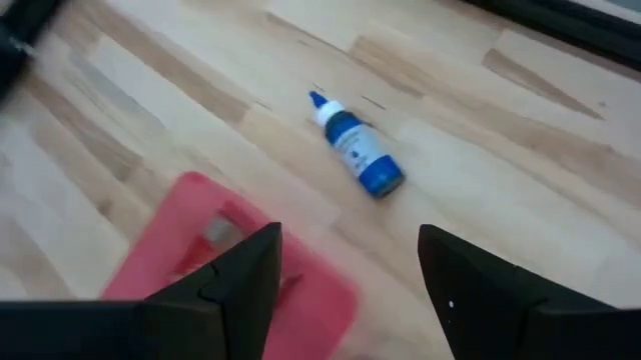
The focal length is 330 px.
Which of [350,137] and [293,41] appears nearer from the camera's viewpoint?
[350,137]

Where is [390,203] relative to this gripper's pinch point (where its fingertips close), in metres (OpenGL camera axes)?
(0.051, -0.001, -0.184)

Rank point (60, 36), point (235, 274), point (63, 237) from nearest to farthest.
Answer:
point (235, 274) → point (63, 237) → point (60, 36)

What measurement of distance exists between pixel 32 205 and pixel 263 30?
14.63 inches

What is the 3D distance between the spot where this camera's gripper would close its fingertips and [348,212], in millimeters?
194

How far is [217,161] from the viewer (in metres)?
0.35

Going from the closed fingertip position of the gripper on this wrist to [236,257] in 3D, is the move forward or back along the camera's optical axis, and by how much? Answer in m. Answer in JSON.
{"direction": "back", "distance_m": 0.031}

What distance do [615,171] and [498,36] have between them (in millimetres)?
148

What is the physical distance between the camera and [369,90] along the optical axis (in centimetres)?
32.0

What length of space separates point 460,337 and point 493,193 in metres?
0.22

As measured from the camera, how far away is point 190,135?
37.0cm

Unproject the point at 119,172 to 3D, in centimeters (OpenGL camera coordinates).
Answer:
(-24.1, 1.1, -38.8)

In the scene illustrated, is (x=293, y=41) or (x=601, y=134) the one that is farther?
(x=293, y=41)

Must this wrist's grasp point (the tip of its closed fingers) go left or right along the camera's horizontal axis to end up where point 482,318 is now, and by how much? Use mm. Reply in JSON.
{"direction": "right", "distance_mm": 25}

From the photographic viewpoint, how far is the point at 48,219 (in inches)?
15.94

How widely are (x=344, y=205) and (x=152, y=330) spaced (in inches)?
10.61

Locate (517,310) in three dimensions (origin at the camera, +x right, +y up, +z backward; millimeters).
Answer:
(37, -24, -61)

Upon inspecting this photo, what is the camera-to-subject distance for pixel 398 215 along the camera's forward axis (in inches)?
11.39

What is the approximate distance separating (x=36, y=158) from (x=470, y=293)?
0.55 meters

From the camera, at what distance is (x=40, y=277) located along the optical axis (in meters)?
0.39

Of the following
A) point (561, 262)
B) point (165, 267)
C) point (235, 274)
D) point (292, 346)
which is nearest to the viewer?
point (235, 274)

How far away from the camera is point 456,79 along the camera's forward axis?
0.979 ft

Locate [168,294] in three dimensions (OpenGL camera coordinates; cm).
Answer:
(-2.9, -2.1, -6.1)

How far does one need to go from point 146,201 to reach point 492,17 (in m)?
0.40

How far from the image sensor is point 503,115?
28.1 centimetres

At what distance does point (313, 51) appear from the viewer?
1.136 ft
